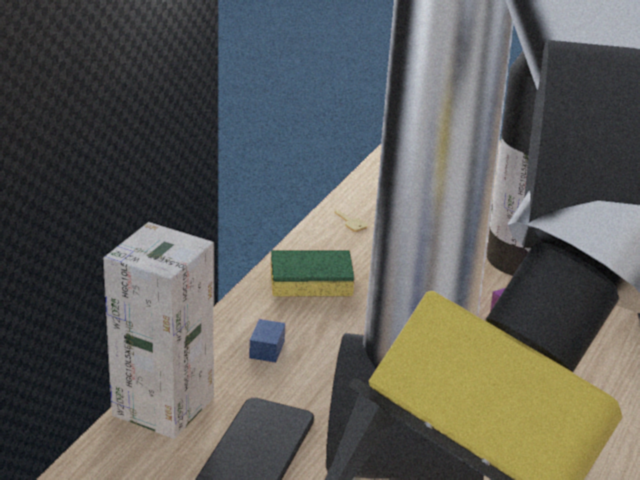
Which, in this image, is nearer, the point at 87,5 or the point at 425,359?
the point at 425,359

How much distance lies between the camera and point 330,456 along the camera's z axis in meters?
0.979

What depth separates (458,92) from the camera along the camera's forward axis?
35.09 inches

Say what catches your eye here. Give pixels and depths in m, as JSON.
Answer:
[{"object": "key", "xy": [352, 223], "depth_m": 1.559}, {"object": "box", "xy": [160, 328], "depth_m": 1.155}]

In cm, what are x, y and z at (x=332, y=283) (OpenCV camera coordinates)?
(1.4, 4.7, 141.9)

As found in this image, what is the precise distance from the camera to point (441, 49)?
883 mm

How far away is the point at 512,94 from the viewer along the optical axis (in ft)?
4.559

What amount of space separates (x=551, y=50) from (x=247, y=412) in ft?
2.185

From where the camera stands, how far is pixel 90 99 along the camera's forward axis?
5.415 ft

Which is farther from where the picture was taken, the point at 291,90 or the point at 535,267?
the point at 291,90

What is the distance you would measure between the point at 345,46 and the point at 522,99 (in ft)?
8.173

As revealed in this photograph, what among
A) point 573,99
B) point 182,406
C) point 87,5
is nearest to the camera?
point 573,99

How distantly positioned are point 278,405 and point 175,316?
163 millimetres

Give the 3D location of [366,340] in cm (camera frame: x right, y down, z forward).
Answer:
(3.5, 7.6, 98.6)

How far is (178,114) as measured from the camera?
6.131ft

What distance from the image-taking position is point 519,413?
0.631 m

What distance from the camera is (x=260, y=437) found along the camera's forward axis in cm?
120.8

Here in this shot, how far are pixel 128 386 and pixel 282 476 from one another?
0.168 metres
